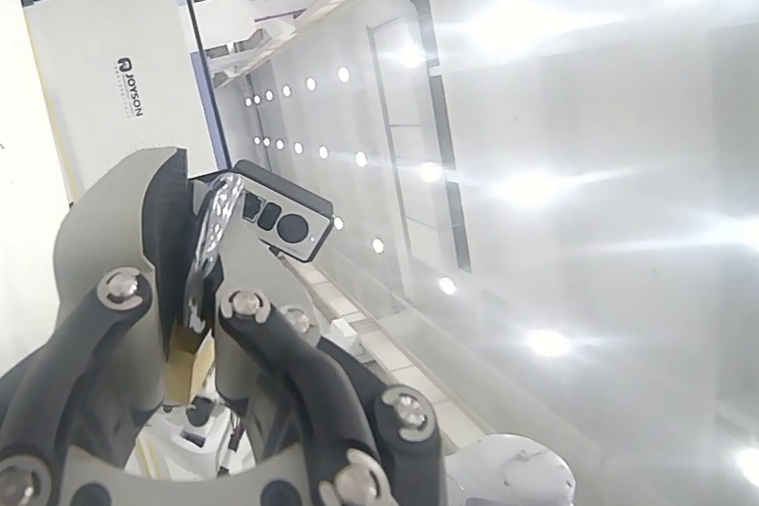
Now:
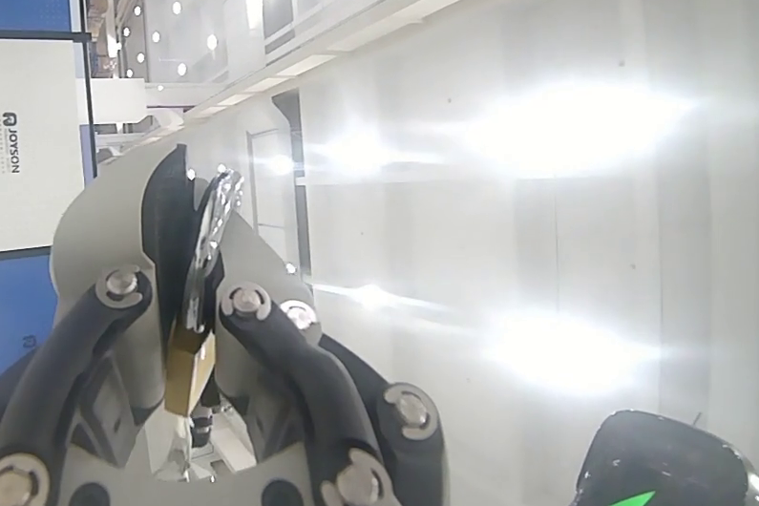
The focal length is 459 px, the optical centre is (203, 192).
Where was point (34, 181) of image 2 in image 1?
[158, 120]
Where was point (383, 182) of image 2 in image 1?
[539, 58]
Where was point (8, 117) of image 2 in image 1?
[123, 63]
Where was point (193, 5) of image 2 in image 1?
out of view
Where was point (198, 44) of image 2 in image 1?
out of view
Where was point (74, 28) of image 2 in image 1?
out of view
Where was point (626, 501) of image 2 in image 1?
out of view
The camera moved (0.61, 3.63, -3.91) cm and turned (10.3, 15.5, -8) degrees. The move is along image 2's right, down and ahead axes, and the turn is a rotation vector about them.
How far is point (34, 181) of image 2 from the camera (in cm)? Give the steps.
In image 1: (158, 120)
Lens distortion: small
With the camera's turn undone = (158, 120) rotated by (-10.3, -15.5, 8) degrees = (33, 187)
Disparity in y = 187 - 181 = 6 px, too small to triangulate
Estimated depth ≈ 309.0 cm
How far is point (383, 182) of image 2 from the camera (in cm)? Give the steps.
In image 1: (539, 58)
Lens distortion: too large to triangulate
Estimated depth ≈ 463.0 cm
